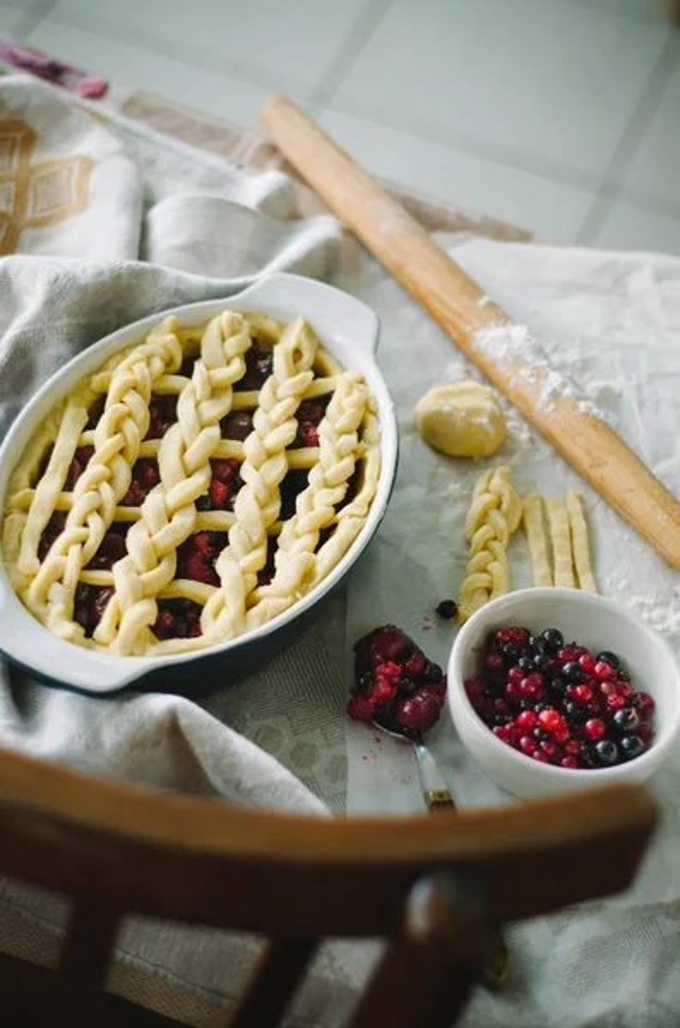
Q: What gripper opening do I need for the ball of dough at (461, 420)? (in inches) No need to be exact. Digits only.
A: 2
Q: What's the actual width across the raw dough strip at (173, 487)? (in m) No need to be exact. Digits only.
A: 0.02
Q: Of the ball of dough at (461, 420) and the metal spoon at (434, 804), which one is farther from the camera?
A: ball of dough
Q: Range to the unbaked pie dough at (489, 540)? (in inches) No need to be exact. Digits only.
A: 38
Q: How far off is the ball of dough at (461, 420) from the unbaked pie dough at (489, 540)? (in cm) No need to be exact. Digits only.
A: 8
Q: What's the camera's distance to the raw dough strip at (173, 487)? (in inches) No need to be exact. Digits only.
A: 36
